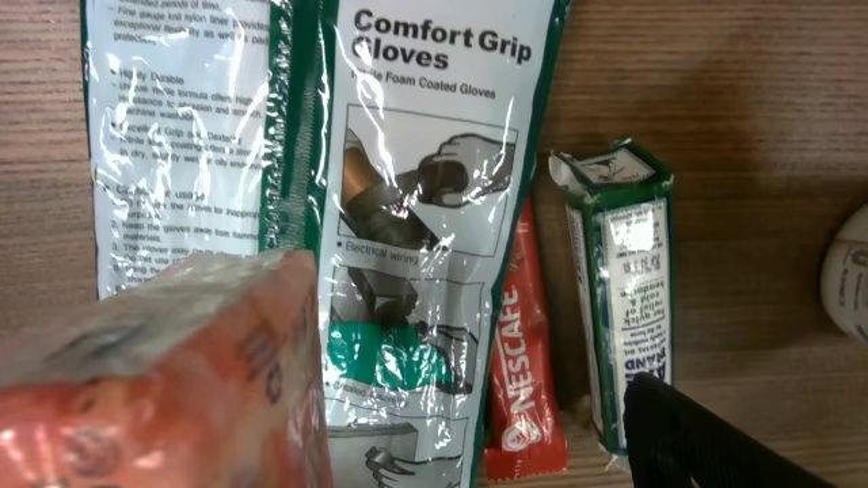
1. Determine the lateral and vertical displacement of the end effector required to align it with the packet at (616, 185) in the gripper's own frame.
[a] right: 0.055 meters, then down: 0.031 meters [b] right: 0.055 meters, then up: 0.031 meters [c] left: 0.055 meters, then up: 0.031 meters [d] left: 0.055 meters, then down: 0.031 meters
[b] right: 0.055 meters, then up: 0.031 meters
2. Please report the distance between the fingertips and the red stick pack.
[a] 0.090 meters [b] 0.046 meters [c] 0.176 meters
[a] 0.090 meters
3. Along the approach axis only, how far from the fingertips to the packet at (616, 185)?
[a] 0.086 meters [b] 0.055 meters
[b] 0.055 meters
